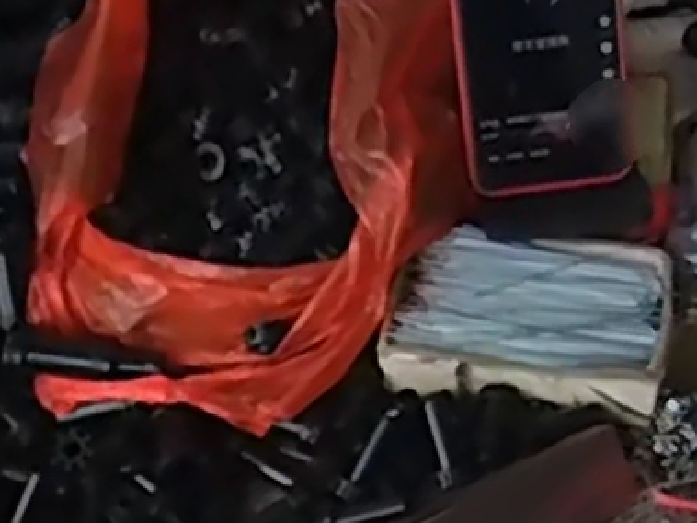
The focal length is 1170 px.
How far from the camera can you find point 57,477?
1.675 ft

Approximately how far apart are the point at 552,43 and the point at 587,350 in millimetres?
141

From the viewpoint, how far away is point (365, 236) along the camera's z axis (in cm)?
51.0

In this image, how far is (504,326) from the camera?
528 millimetres

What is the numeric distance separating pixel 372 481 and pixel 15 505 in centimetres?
15.2

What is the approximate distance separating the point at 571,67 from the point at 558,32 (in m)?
0.017

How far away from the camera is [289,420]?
51.5 cm

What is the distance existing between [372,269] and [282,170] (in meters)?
0.073

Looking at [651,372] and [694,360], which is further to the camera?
[694,360]

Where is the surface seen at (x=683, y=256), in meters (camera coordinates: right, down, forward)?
(0.166, -0.002, 0.569)

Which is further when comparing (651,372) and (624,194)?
(624,194)

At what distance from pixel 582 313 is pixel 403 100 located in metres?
0.128

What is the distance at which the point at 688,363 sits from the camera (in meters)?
0.550

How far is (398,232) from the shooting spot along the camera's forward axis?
513mm

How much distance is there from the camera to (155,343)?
52.6 cm

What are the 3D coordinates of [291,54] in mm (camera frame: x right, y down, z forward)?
(-27, -101, 587)

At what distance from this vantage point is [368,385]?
51.8 centimetres

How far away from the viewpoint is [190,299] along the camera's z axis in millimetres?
510

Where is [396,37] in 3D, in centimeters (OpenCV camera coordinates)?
(2.3, -10.2, 54.6)

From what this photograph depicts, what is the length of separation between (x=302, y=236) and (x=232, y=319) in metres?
0.048

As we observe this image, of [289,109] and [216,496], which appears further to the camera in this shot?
[289,109]
